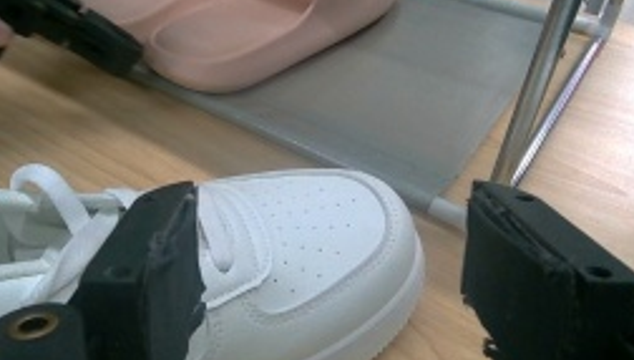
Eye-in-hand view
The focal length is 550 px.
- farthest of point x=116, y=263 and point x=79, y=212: point x=79, y=212
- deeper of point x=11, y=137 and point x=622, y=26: point x=622, y=26
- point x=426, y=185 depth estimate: 32 cm
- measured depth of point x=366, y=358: 23 cm
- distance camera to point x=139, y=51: 34 cm
